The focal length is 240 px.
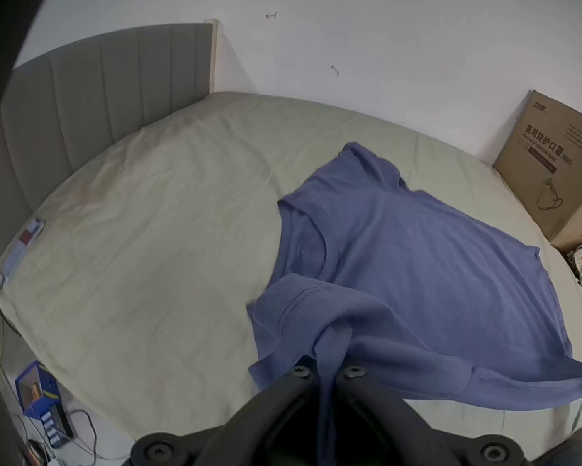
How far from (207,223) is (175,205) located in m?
0.083

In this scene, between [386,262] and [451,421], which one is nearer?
[451,421]

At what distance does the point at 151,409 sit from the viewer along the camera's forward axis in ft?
0.538

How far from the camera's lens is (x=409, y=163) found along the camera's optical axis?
0.614 metres

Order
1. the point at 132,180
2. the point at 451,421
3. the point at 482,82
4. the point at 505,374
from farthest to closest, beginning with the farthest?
the point at 482,82, the point at 132,180, the point at 505,374, the point at 451,421

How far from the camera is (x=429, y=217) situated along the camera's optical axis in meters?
0.422

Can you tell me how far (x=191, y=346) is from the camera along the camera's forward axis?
0.220 m

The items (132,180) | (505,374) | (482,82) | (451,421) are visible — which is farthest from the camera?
(482,82)

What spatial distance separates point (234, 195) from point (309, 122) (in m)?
0.473

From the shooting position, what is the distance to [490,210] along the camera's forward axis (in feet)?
1.690

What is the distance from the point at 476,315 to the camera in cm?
26.4

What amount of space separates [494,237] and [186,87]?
118.2cm

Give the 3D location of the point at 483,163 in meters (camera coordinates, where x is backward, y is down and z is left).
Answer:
(-0.865, -0.374, -0.926)

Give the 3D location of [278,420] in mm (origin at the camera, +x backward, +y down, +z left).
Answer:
(-58, 58, 6)

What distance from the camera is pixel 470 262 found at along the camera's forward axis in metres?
0.344

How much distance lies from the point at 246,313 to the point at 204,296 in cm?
5.7

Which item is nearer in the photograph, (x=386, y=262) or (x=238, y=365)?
(x=238, y=365)

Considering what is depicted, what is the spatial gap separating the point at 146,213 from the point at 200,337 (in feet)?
0.807

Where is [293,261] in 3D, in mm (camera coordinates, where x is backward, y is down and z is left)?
(-312, 38, -4)

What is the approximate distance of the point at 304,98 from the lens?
1.008 meters

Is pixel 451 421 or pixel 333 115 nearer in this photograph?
pixel 451 421

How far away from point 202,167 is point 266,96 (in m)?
0.711

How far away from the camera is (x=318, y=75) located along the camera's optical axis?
0.920 metres
